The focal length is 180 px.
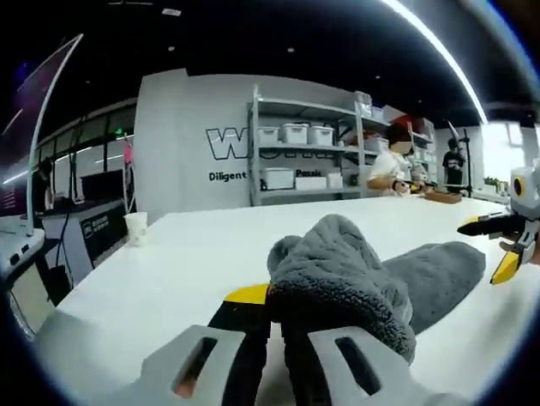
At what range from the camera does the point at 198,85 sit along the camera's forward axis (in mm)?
2153

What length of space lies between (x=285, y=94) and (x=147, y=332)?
3.106 meters

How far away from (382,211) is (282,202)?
2006 mm

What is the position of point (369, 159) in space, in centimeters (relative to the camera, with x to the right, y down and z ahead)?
(178.7, -78.9, 285.0)

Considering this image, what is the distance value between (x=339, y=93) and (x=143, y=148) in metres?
3.446

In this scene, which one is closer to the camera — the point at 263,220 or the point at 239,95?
the point at 263,220

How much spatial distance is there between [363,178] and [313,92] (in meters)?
1.994

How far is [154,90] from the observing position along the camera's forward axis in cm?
184.4

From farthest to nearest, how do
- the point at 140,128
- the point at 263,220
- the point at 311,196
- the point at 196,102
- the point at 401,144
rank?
the point at 311,196
the point at 196,102
the point at 140,128
the point at 401,144
the point at 263,220

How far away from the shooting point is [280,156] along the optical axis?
2.654 metres

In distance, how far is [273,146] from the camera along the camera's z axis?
2017 mm

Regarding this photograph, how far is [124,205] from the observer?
1846 millimetres

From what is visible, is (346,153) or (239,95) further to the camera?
(346,153)

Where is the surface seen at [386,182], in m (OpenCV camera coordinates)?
(0.915, -0.164, 1.220)

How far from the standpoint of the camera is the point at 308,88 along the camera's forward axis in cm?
264.7

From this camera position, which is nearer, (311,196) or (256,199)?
(256,199)

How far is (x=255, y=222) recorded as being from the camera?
0.631 metres

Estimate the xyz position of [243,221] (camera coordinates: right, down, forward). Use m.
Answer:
(-0.097, 0.068, 0.649)

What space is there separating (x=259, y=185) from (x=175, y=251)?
5.479ft

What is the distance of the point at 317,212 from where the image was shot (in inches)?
29.38

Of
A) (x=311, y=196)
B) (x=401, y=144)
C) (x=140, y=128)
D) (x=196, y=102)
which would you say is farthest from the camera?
(x=311, y=196)

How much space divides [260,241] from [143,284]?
292 millimetres

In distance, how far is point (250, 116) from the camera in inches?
95.70
